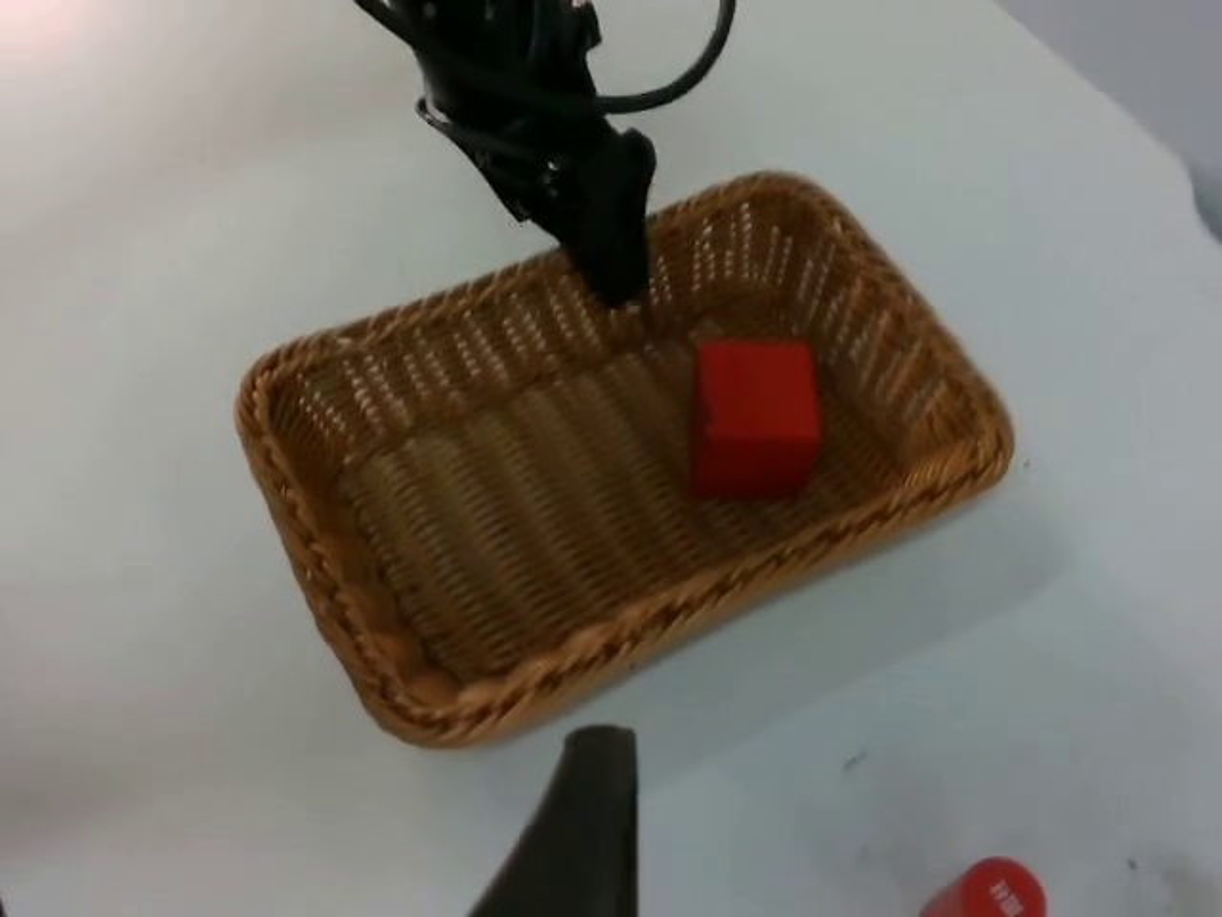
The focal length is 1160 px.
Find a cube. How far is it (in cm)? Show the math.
Location: (758, 413)
Edge pixels: (758, 341), (758, 497)
Apparent span = 497 - 341 = 156 px
Actual span ~ 7.0 cm
Distance = focal length * actual span / apparent span = 1160 * 7.0 / 156 = 52.1 cm
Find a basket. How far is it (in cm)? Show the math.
Location: (270, 480)
Edge pixels: (299, 580), (938, 317)
Apparent span = sqrt((938 - 299)**2 + (580 - 317)**2) = 691 px
Actual span ~ 29.8 cm
Distance = focal length * actual span / apparent span = 1160 * 29.8 / 691 = 50.0 cm
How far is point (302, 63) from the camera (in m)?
0.684
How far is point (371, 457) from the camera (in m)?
0.535
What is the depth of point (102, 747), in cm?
46.9
